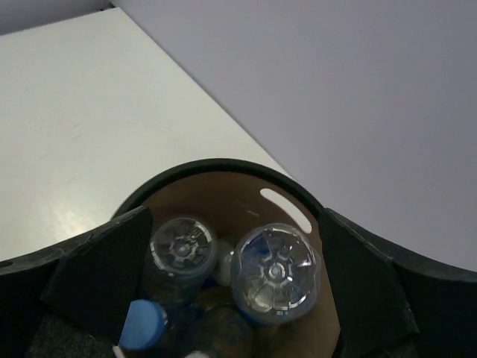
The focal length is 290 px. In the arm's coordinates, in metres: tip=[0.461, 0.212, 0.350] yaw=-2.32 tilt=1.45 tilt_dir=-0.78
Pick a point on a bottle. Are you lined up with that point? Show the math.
Bottle: at (181, 255)
Where the gripper would land if lowered straight down: (206, 273)
Offset right in the image ≈ -0.022 m
Offset up in the image ≈ 0.014 m
Image right, in the arm's axes = (cos(yaw), sin(yaw)) = (cos(-2.32), sin(-2.32)) = (-0.681, -0.732)
Image up, in the arm's axes = (-sin(yaw), cos(yaw)) = (0.732, -0.681)
Move = offset right * image right + offset up * image up = -0.022 * (-0.681, -0.732) + 0.014 * (0.732, -0.681) = (0.025, 0.007) m
Target = tip + move = (0.461, 0.212) + (0.025, 0.007) = (0.486, 0.219) m
Distance to move = sqrt(0.025^2 + 0.007^2) = 0.026 m
Lined up (within 0.02 m)? 0.026 >= 0.02, so no
